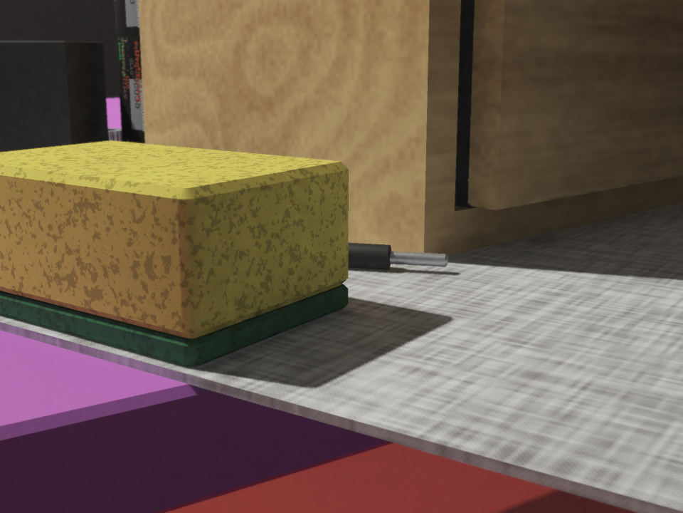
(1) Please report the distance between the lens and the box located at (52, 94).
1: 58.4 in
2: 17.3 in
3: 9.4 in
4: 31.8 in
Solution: 2
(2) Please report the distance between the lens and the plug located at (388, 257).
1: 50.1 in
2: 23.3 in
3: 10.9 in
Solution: 3
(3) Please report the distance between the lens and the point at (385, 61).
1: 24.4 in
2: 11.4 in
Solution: 2
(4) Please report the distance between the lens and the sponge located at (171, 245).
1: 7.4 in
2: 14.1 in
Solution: 1
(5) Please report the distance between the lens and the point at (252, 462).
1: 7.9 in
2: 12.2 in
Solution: 1
